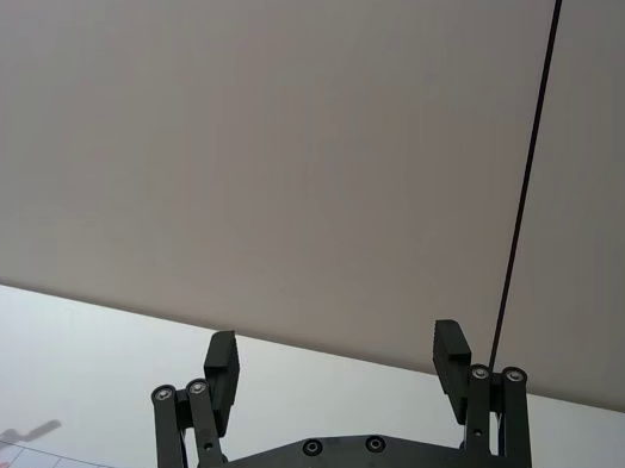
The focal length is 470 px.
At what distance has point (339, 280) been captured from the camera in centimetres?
47.4

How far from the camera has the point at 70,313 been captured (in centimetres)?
49.6

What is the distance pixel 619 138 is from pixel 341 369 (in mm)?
311

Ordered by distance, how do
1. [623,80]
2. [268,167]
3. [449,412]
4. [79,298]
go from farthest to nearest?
[79,298], [268,167], [449,412], [623,80]

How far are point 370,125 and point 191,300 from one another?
0.923 ft

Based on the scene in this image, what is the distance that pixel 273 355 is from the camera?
0.46 meters

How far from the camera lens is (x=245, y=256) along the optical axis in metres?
0.50

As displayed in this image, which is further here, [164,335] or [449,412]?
[164,335]

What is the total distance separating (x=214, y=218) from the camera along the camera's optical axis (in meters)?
0.50

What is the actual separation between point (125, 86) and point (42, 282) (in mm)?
277

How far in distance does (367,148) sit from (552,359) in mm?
262

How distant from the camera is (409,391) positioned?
1.393 feet

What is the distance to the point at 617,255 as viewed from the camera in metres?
0.39

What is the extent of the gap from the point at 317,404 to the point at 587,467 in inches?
8.60

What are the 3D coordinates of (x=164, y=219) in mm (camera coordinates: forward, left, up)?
(514, 161, 16)

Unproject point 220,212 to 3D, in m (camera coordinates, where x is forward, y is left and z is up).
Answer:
(0.492, 0.096, 0.023)

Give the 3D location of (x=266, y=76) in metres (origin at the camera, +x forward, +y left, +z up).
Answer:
(0.432, 0.042, 0.146)

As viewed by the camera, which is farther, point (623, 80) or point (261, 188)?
point (261, 188)

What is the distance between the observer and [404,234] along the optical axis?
0.44 metres

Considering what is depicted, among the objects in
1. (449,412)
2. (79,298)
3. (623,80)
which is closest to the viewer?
(623,80)

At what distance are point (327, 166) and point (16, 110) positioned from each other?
13.48 inches

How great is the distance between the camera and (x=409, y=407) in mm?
408

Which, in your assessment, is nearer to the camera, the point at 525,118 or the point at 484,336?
the point at 525,118
